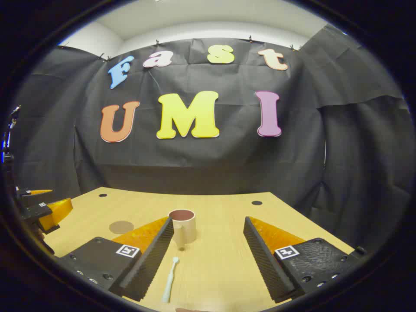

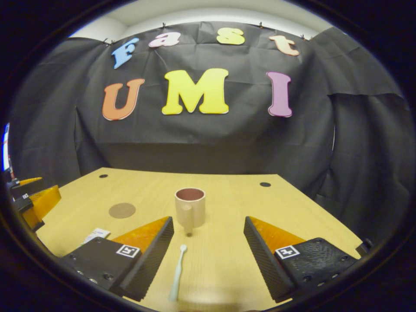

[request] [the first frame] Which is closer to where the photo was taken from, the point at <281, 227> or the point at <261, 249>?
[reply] the point at <261, 249>
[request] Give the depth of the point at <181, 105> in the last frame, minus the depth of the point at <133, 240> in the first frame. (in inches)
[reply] 24.5 inches
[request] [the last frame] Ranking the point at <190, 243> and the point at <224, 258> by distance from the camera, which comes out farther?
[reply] the point at <190, 243>
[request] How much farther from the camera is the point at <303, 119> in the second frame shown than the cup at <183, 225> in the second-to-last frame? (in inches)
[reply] 12.2 inches
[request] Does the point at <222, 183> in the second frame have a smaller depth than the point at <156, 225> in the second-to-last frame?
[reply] no
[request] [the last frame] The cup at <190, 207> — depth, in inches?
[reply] roughly 10.9 inches
